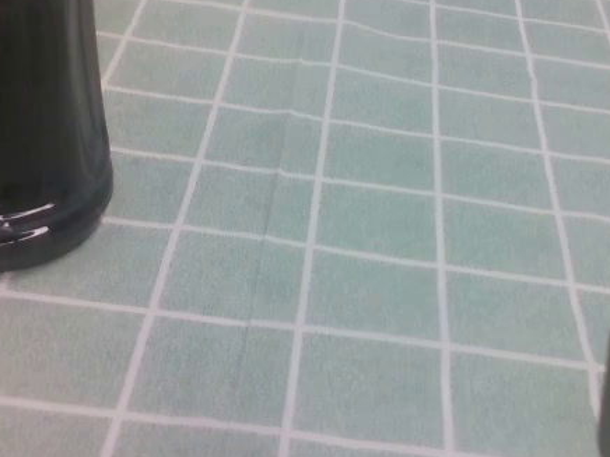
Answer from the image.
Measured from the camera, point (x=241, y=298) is 31.3 cm away.
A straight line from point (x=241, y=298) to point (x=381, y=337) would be 5.3 cm long.
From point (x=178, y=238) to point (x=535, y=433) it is 15.1 cm.
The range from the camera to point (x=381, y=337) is 30.6 cm.
